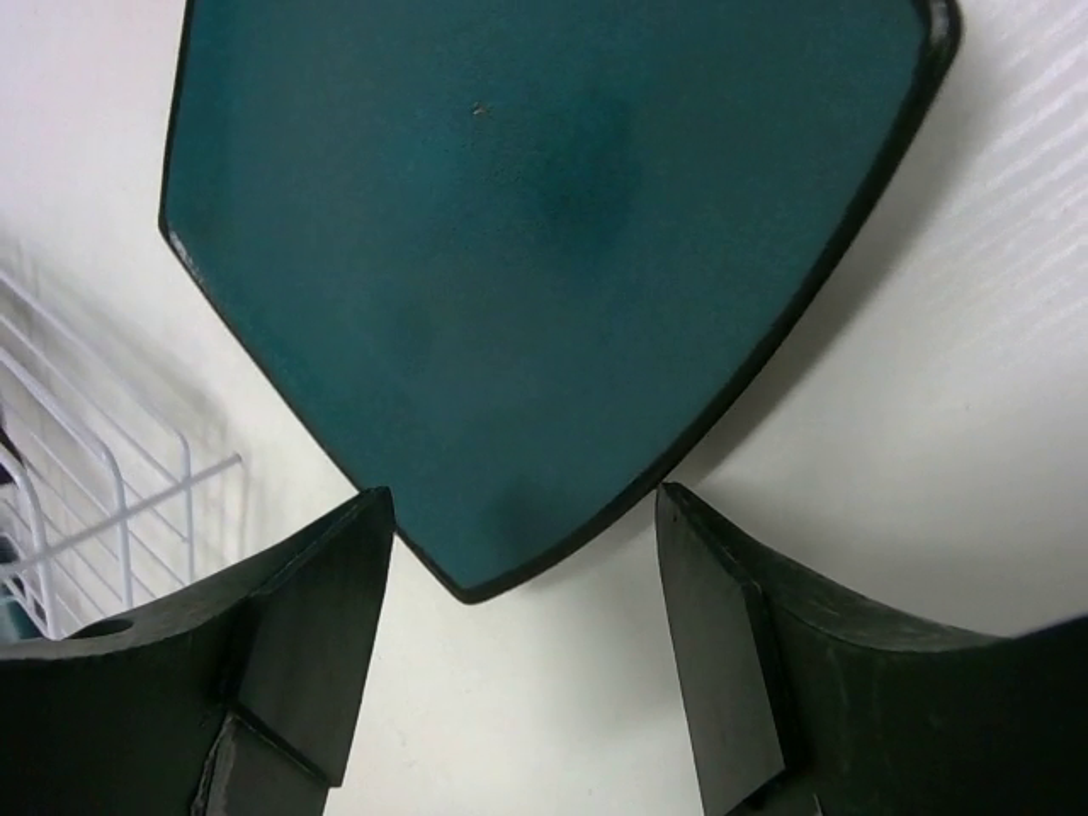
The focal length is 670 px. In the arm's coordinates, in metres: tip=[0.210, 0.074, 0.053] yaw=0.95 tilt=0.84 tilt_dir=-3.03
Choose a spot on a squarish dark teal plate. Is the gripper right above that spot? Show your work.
Squarish dark teal plate: pixel (544, 221)
Where the gripper would land: (577, 471)
Offset right in the image ≈ -0.007 m
Offset up in the image ≈ 0.059 m
Image right, in the arm's axes = (cos(yaw), sin(yaw)) = (cos(0.95), sin(0.95)) = (0.582, 0.813)
Image up, in the arm's axes = (-sin(yaw), cos(yaw)) = (-0.813, 0.582)
Move = offset right × image right + offset up × image up = -0.007 × (0.582, 0.813) + 0.059 × (-0.813, 0.582) = (-0.052, 0.029) m
Target = tip + move = (0.210, 0.074) + (-0.052, 0.029) = (0.158, 0.103) m
Distance to move = √((-0.052)² + 0.029²) = 0.060 m
Lined up (within 0.02 m)? 0.060 ≥ 0.02, so no
